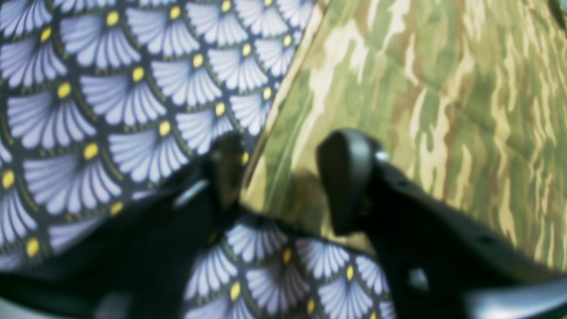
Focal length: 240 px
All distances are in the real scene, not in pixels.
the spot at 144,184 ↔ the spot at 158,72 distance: 53 mm
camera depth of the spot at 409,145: 164 mm
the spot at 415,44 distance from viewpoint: 188 mm
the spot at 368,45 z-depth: 170 mm
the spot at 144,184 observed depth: 102 mm
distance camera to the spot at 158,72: 114 mm
